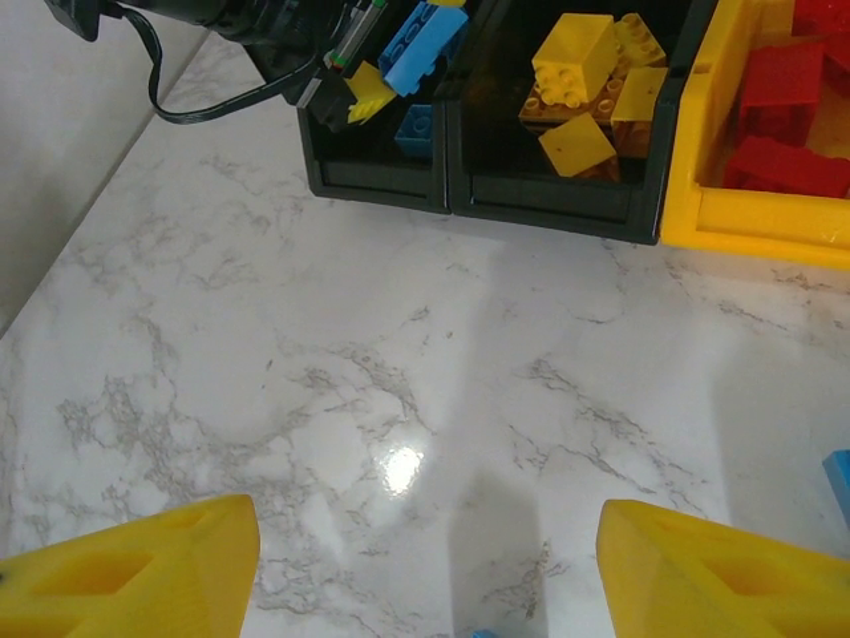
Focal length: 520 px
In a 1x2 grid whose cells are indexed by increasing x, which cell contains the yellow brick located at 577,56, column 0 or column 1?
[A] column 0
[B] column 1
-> [B] column 1
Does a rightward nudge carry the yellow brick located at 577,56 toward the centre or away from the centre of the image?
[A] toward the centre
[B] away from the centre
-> [B] away from the centre
